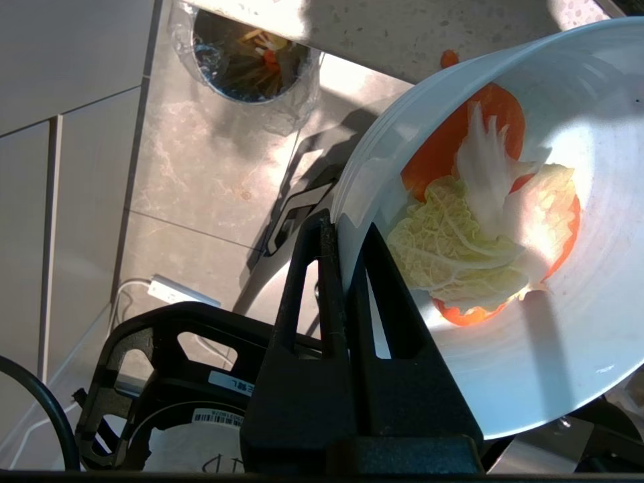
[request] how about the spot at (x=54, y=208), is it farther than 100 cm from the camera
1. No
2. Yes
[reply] 1
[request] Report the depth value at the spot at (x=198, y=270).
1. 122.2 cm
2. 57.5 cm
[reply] 1
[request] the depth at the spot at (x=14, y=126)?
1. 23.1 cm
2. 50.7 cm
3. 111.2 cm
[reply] 2
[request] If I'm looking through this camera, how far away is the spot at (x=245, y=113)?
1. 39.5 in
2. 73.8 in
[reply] 1
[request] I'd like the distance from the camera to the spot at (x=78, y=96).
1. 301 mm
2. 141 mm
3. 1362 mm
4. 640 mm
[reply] 4
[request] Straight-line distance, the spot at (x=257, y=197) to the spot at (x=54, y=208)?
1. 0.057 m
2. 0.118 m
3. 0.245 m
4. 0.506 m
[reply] 4
